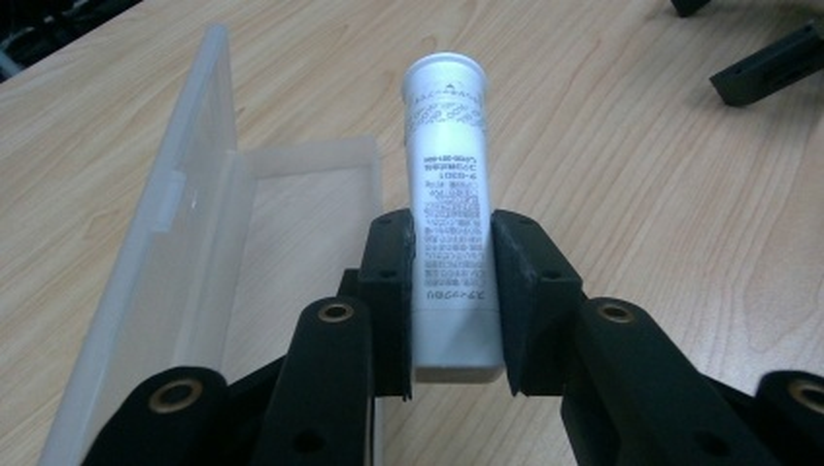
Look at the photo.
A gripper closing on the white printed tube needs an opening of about 0.018 m.
